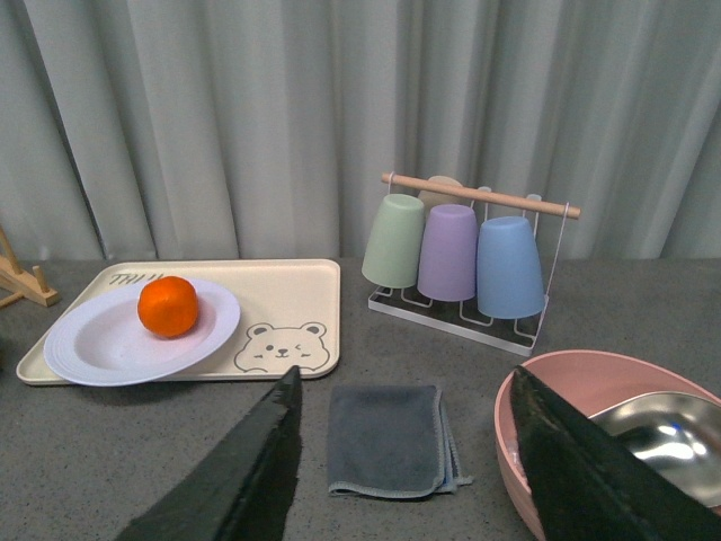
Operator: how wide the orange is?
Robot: 7.0 cm wide.
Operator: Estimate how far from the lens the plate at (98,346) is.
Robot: About 56.0 cm.
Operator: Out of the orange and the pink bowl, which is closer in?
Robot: The pink bowl is the nearer one.
